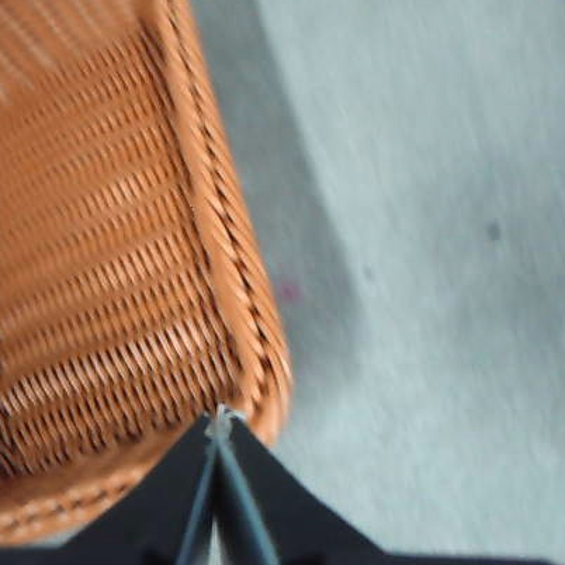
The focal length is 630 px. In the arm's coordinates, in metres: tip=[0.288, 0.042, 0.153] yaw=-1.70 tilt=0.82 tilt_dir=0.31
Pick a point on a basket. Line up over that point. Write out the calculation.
Basket: pixel (68, 300)
Where the gripper would land: (365, 481)
Gap right in the image: about -0.138 m
Gap up in the image: about 0.089 m
Image right, in the arm's axes = (cos(yaw), sin(yaw)) = (cos(-1.70), sin(-1.70)) = (-0.129, -0.992)
Image up, in the arm's axes = (-sin(yaw), cos(yaw)) = (0.992, -0.129)
Move = gap right * image right + gap up * image up = -0.138 * (-0.129, -0.992) + 0.089 * (0.992, -0.129) = (0.106, 0.125) m
New position = tip + move = (0.288, 0.042) + (0.106, 0.125) = (0.394, 0.167) m
Distance to move = sqrt(0.106^2 + 0.125^2) = 0.164 m
Lined up before the move (within 0.02 m)? 0.164 >= 0.02, so no
